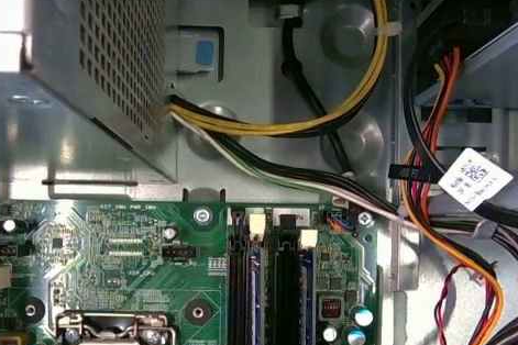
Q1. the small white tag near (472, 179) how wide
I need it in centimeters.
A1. 1.3 cm

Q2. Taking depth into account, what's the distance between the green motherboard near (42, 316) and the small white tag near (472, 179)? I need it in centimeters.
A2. 17.5 cm

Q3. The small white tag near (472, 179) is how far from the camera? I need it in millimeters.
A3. 118 mm

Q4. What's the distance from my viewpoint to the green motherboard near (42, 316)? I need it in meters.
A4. 0.192 m

